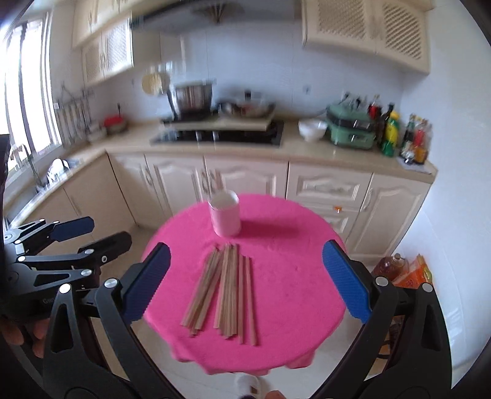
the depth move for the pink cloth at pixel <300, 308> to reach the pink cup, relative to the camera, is farther
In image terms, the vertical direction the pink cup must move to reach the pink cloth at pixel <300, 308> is down.
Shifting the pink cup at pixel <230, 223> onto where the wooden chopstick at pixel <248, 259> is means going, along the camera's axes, 47mm right, 89mm down and 46mm back.
